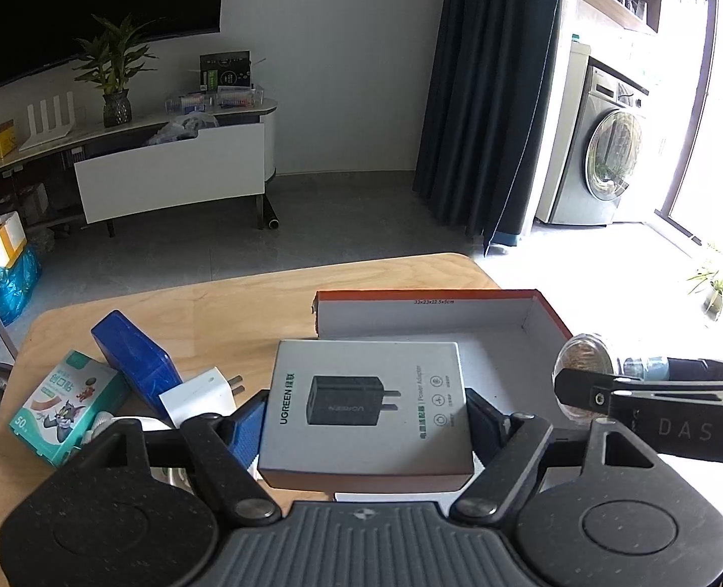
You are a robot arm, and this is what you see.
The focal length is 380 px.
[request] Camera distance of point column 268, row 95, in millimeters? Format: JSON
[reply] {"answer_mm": 1325}
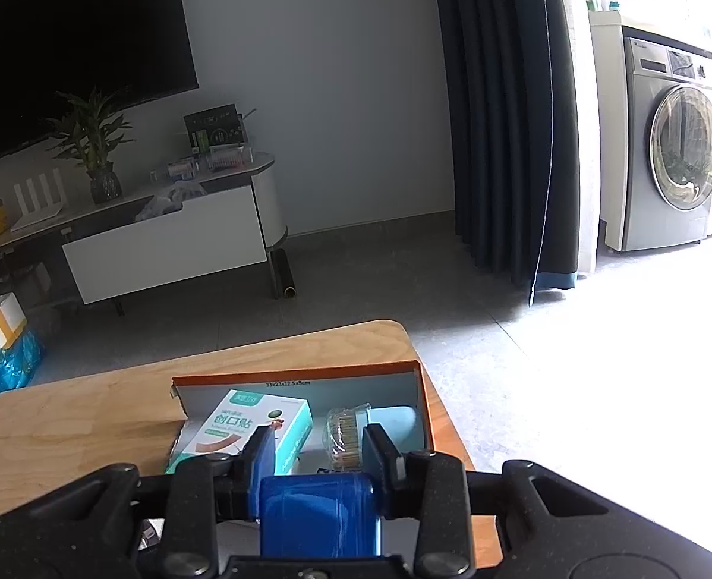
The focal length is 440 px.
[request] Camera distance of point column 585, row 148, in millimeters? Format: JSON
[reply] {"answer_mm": 1117}
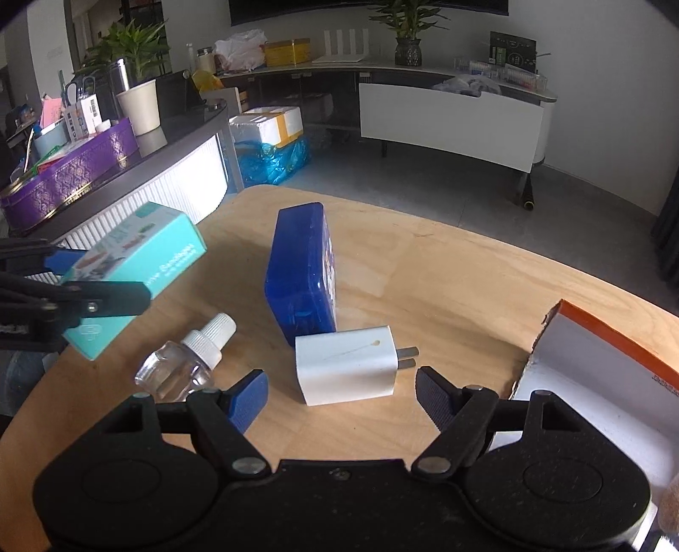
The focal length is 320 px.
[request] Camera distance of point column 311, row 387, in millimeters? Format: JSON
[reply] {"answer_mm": 157}
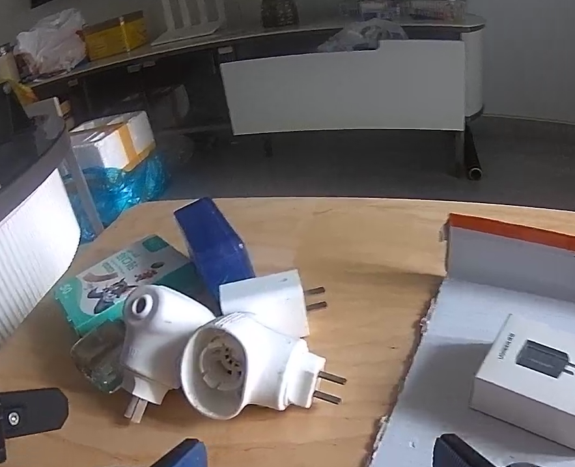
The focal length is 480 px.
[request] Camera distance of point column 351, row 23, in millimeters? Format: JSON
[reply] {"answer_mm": 1185}
